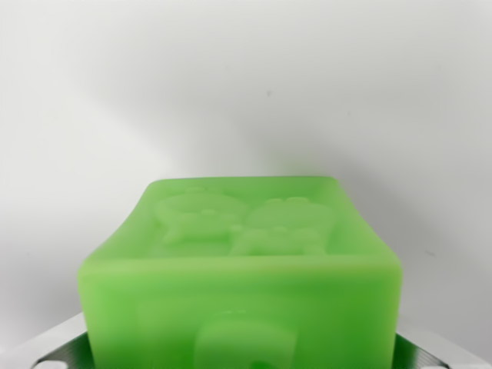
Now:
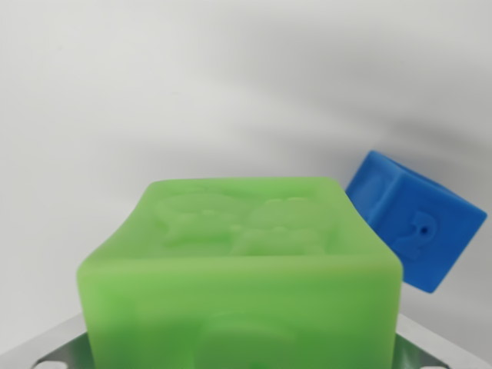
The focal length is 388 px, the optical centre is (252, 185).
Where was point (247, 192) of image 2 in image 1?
moved
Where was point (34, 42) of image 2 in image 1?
[230, 65]
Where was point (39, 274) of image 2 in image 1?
out of view
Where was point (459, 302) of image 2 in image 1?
out of view
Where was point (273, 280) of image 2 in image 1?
moved
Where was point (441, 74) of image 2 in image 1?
out of view
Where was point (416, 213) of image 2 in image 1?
out of view
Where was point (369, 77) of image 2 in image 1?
out of view
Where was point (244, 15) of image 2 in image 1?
out of view
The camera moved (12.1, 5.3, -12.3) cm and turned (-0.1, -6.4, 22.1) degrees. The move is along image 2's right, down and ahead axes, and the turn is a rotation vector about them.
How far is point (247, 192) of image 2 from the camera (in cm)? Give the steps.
Match in image 1: it moved, so can't triangulate
Depth ≈ 10.2 cm
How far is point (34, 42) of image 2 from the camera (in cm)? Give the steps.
Match in image 1: (230, 65)
Lens distortion: small
Corrected for the turn = (230, 65) rotated by (0.1, 6.4, -22.1) degrees = (229, 74)
Parallax in x = 229 - 34 = 195 px
Pixels from centre = 229 - 252 = -23 px
Depth = (focal length * move right - pixels from centre * move ahead) / parallax = (388 * 12.1 - (-23) * (-12.3)) / 195 = (4694.8 - 282.9) / 195 = 4411.9 / 195 = 22.6 cm
